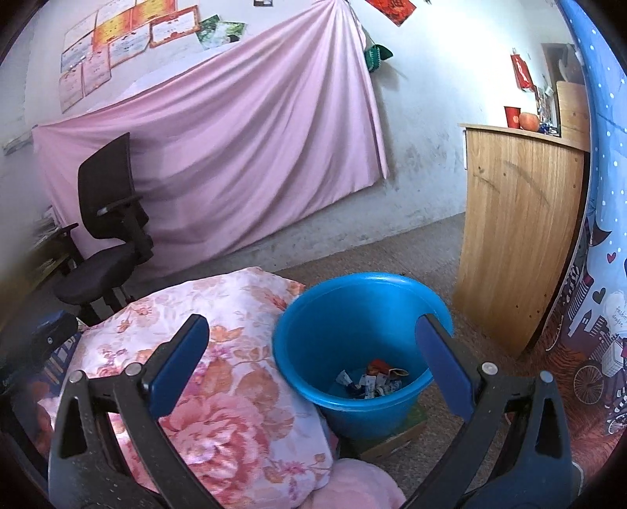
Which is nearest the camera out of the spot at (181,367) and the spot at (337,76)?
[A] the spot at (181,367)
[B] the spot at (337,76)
A
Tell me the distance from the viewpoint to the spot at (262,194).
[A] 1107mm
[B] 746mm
A
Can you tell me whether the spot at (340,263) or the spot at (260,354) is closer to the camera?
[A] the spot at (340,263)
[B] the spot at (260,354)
B
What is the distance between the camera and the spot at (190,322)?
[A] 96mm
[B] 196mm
A
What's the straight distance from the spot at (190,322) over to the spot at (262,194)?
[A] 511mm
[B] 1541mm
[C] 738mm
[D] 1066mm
D
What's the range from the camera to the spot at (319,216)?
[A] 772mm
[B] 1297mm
B
